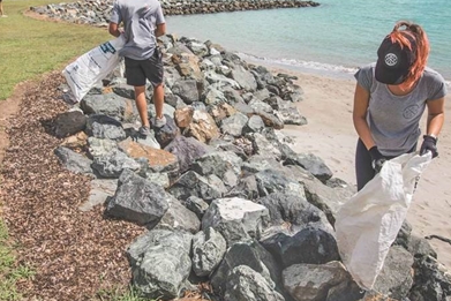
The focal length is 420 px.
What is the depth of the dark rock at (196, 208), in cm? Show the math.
Opposite edges: (185, 199), (204, 214)
Physical size ≈ 25.6 cm
Size in pixels = √((204 − 185)² + (214 − 199)²) = 24 px
Distance = focal length × physical size / size in pixels = 420 × 25.6 / 24 = 448.0 cm
